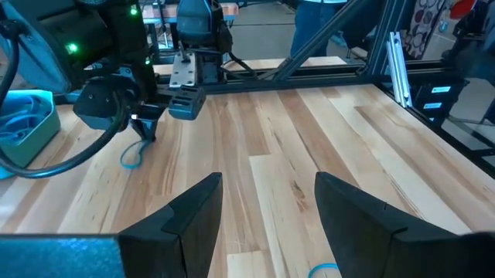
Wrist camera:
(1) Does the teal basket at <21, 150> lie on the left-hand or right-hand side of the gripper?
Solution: Left.
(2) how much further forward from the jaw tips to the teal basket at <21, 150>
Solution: 21.2 centimetres.
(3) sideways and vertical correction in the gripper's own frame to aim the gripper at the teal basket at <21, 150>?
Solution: Left by 31.9 centimetres, down by 7.1 centimetres.
